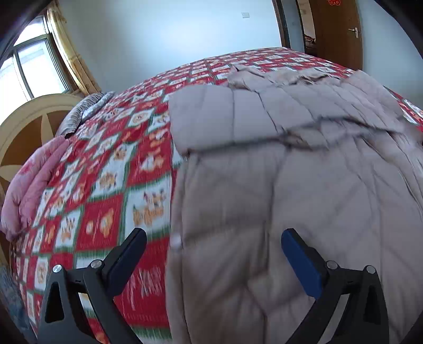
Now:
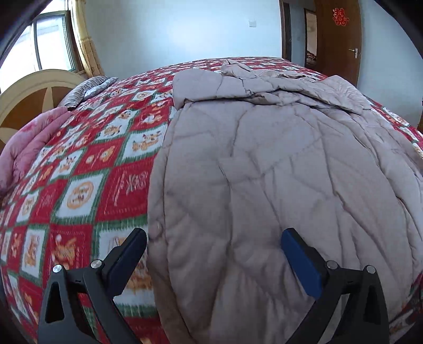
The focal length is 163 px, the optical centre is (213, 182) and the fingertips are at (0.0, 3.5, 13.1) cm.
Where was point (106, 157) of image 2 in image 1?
[106, 228]
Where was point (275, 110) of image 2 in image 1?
[320, 162]
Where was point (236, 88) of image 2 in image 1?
[259, 121]
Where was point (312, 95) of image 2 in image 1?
[357, 119]
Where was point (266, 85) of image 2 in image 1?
[301, 112]
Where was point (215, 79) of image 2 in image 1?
[225, 101]
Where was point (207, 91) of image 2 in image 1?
[220, 133]
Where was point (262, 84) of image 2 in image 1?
[294, 110]
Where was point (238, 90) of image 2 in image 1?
[263, 127]
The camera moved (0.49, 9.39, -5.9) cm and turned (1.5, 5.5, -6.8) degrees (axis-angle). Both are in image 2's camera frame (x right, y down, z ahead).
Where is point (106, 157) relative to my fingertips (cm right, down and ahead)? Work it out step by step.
Same point in image 1: (106, 228)
Lens distortion: too large to triangulate
Depth by eye ≈ 22.9 cm
Right of the camera ≈ -18.0 cm
Down from the camera ≈ -4.2 cm
Offset = (right, down, depth) - fingertips = (-18.0, -4.2, 22.9) - (0.0, 3.5, 13.1) = (-18.0, -7.7, 9.8) cm
Would closing now pinch that exact spot? no
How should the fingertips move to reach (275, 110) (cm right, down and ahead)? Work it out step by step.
Same point in image 1: (320, 162)
Lens distortion: too large to triangulate
Depth by eye ≈ 19.4 cm
Right of the camera ≈ 8.4 cm
Down from the camera ≈ -9.7 cm
Offset = (right, down, depth) - fingertips = (8.4, -9.7, 19.4) - (0.0, 3.5, 13.1) = (8.4, -13.2, 6.3) cm
Would closing now pinch that exact spot? no
